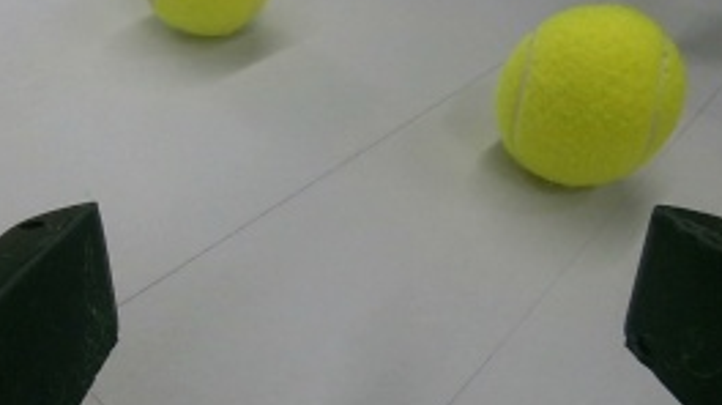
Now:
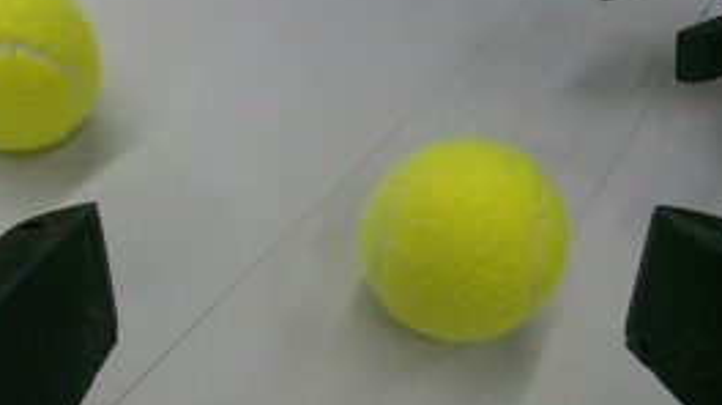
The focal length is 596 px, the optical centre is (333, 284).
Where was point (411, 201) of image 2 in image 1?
[551, 39]
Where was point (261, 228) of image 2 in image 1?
[399, 108]
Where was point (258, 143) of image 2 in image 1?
[395, 55]
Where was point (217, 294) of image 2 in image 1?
[364, 144]
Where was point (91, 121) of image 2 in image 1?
[256, 28]
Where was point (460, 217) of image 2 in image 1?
[596, 46]
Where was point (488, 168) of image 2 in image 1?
[619, 15]
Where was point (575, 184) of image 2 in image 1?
hidden
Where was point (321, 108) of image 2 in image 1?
[447, 39]
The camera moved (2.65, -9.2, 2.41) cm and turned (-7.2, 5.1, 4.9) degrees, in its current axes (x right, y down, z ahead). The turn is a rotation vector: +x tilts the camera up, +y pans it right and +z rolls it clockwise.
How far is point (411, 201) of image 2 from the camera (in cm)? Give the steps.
Match in image 1: (551, 39)
Lens distortion: small
Without the rotation = (551, 39) rotated by (7.2, -5.1, -4.9) degrees = (479, -62)
Parallax in y = -62 − 201 = -263 px
Pixels from centre = -62 − 284 = -346 px
Depth = (focal length × move down − pixels from centre × move ahead) / parallax = (596 × (-9.2) − (-346) × 2.41) / (-263) = (-5483.2 − (-833.86)) / (-263) = -4649.34 / (-263) = 17.7 cm
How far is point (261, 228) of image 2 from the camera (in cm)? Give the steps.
Match in image 1: (399, 108)
Lens distortion: small
Without the rotation = (399, 108) rotated by (7.2, -5.1, -4.9) degrees = (328, 21)
Parallax in y = 21 − 228 = -207 px
Pixels from centre = 21 − 284 = -263 px
Depth = (focal length × move down − pixels from centre × move ahead) / parallax = (596 × (-9.2) − (-263) × 2.41) / (-207) = (-5483.2 − (-633.83)) / (-207) = -4849.37 / (-207) = 23.4 cm
